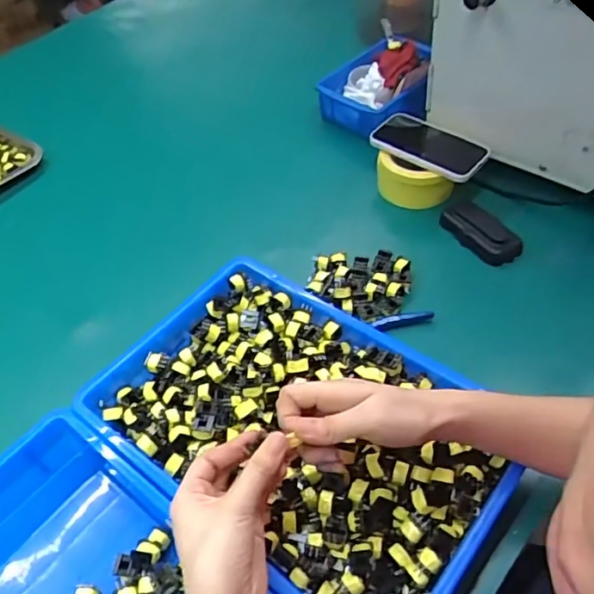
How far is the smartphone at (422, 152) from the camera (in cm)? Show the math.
Opposite edges: (378, 126), (479, 169)
True span across the view ≈ 15.4 cm
Span in the image = √((479 − 378)² + (169 − 126)²) = 110 px
Focal length ≈ 570 px
Distance = focal length × true span ÷ span in the image = 570 × 15.4 ÷ 110 = 79.8 cm
